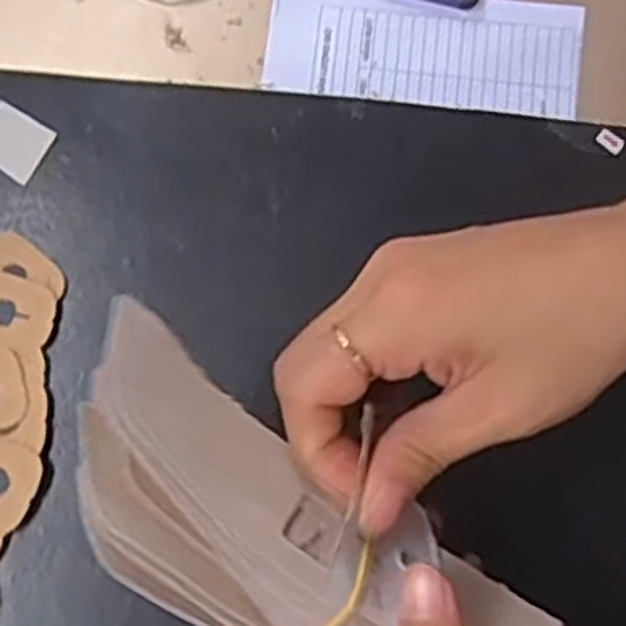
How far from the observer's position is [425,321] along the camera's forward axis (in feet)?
0.859

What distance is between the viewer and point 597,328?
0.264m

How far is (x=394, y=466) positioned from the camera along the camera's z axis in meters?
0.278

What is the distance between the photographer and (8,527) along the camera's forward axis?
377 mm

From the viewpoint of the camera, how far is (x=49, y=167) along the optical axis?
1.352ft

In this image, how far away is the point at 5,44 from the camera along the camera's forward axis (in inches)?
17.50

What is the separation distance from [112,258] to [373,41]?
165mm

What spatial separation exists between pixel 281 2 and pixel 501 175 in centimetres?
14.0

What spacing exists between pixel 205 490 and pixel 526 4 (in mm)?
307

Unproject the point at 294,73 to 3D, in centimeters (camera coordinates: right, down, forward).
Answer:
(-0.9, -11.5, 44.7)

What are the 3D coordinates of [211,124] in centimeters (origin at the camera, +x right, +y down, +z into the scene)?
(-4.6, -8.6, 41.9)

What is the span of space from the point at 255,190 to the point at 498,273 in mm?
175

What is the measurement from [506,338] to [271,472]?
8.6cm

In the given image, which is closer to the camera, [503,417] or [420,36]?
[503,417]

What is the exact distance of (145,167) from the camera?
16.29 inches

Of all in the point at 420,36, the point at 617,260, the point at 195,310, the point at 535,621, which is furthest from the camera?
the point at 420,36

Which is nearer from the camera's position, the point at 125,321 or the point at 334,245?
the point at 125,321

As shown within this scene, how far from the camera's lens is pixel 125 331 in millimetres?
282

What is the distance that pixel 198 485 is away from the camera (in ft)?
0.885

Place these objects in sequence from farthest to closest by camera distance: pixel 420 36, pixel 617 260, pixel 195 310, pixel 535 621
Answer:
1. pixel 420 36
2. pixel 195 310
3. pixel 535 621
4. pixel 617 260

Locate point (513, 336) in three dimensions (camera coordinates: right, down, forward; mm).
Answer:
(55, 6, 263)

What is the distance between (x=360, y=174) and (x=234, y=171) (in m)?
0.057
